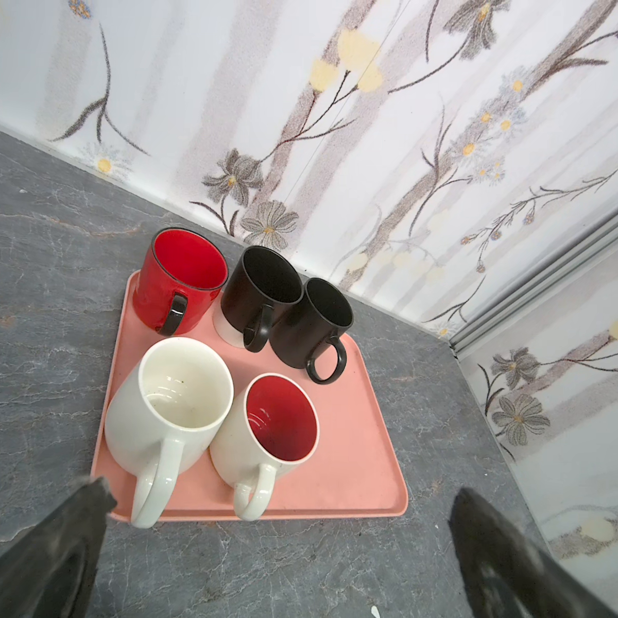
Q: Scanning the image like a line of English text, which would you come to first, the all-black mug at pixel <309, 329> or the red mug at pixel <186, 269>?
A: the red mug
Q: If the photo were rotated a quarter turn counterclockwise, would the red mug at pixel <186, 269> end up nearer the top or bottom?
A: bottom
